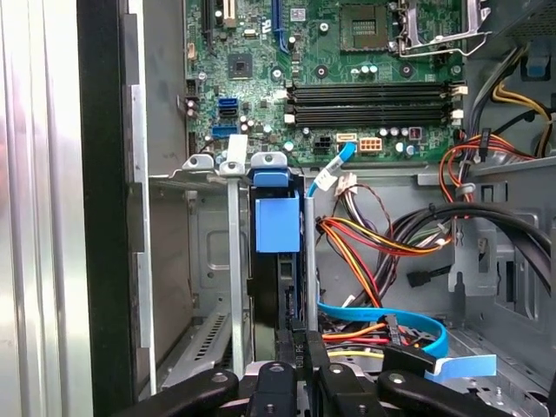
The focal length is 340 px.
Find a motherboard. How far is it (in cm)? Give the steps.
Position in the image: (307, 77)
Edge pixels: (186, 82), (460, 82)
Span in pixels = 460 - 186 = 274 px
Physical span ≈ 23.4 cm
Depth = focal length · physical span / span in pixels = 340 · 23.4 / 274 = 29.0 cm
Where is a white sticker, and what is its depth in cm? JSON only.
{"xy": [296, 13], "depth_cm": 30.0}
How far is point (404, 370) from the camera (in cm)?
11.0
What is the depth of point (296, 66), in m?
0.302
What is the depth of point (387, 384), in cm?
10.2
